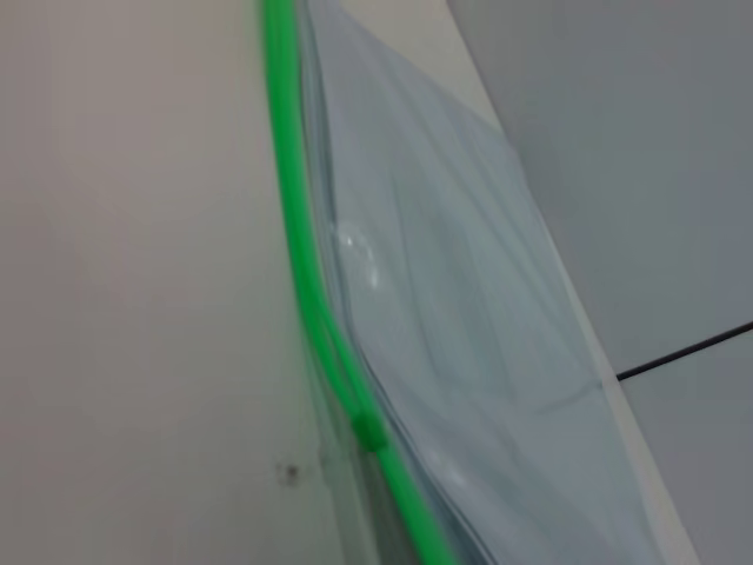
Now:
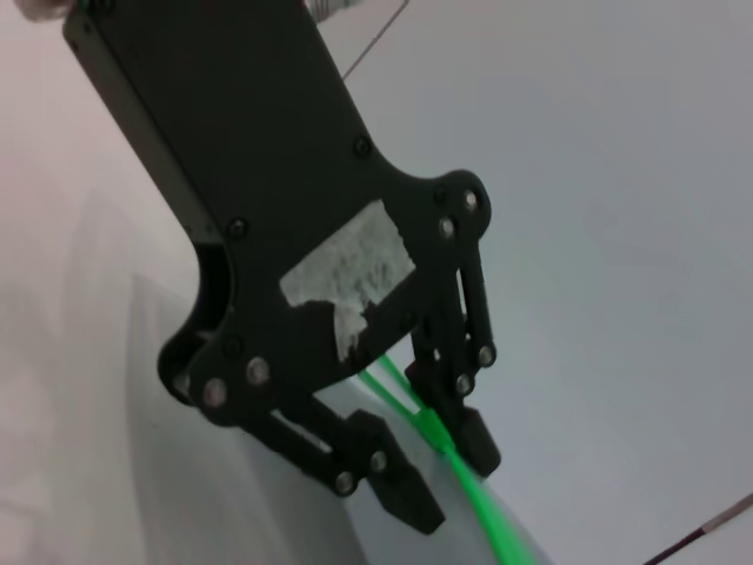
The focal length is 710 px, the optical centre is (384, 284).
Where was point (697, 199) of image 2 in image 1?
out of view
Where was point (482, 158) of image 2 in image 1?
out of view
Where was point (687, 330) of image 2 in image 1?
out of view
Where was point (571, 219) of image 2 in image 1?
out of view
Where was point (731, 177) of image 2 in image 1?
out of view
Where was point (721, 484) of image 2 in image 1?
out of view
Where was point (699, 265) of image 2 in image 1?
out of view
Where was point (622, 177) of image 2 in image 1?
out of view
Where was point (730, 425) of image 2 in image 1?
out of view
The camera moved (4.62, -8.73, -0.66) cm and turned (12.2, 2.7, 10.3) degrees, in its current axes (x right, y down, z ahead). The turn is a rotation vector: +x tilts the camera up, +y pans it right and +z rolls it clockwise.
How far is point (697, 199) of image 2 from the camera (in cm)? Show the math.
Match in image 1: out of view, so can't triangulate
Depth ≈ 44.3 cm
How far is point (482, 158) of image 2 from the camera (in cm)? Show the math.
Match in image 1: out of view, so can't triangulate
Depth ≈ 55.3 cm
